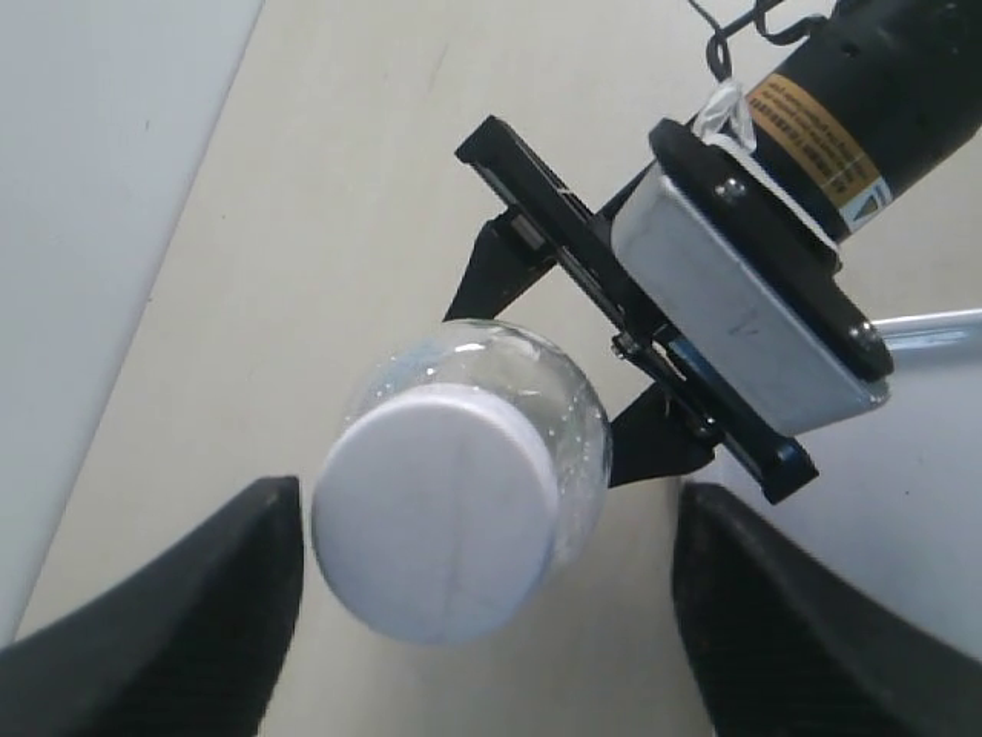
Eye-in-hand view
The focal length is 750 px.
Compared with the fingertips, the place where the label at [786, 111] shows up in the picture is higher.
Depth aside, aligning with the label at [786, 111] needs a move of 3.4 inches right and 2.2 inches up.
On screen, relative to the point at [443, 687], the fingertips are higher.
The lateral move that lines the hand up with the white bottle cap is 0.3 inches left.
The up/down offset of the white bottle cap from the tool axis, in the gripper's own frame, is 0.5 inches up.
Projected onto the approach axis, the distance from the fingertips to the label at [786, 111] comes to 5.1 inches.
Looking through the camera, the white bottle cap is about 4.3 inches away.
